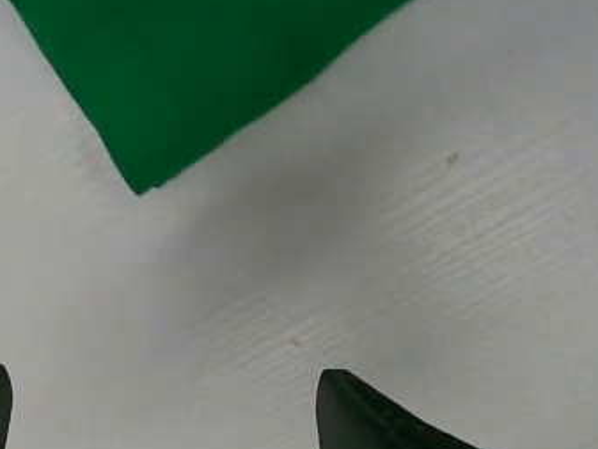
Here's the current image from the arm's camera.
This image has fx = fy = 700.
**Question:** What is the depth value of pixel 545,165? Roughly is fine. Spell it out.
**Answer:** two hundred seventeen millimetres

**Question:** Please tell me the depth of pixel 384,361 as seen from the camera. Roughly is fine. Spell it out.
**Answer:** two hundred thirty-four millimetres

**Question:** Distance of pixel 123,210 from camera < 300 millimetres?
**Answer:** yep

**Question:** How far into the scene is pixel 369,419, counting from the camera? Roughly is fine. Spell it out.
**Answer:** one hundred eleven millimetres

**Question:** Find the depth of pixel 20,361. Roughly is fine. Spell it out.
**Answer:** two hundred thirty-nine millimetres

